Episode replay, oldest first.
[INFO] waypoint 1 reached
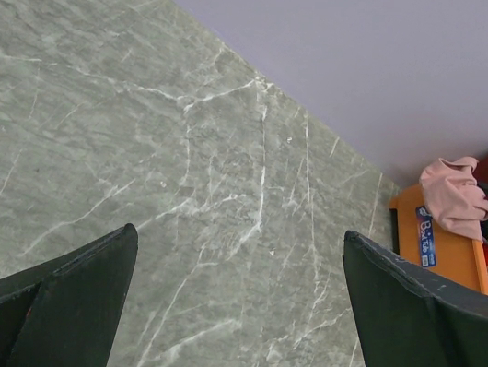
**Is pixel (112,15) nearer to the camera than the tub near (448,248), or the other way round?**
pixel (112,15)

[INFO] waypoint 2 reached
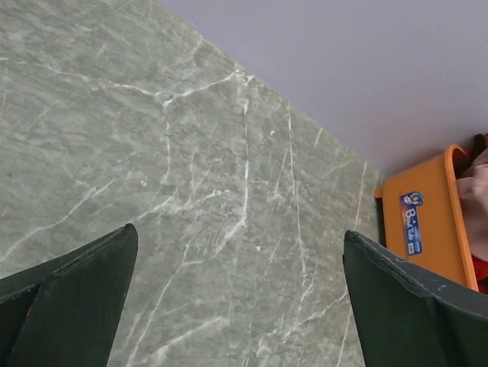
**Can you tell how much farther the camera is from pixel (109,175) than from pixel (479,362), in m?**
0.325

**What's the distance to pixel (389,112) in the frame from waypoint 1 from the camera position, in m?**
0.633

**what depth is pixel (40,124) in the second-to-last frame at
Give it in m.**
0.350

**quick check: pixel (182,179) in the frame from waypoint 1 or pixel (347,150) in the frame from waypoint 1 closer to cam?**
pixel (182,179) in the frame from waypoint 1

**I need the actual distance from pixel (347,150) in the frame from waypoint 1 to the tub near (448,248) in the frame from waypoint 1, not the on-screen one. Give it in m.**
0.249

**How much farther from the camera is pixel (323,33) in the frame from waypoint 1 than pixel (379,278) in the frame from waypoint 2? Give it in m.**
0.429

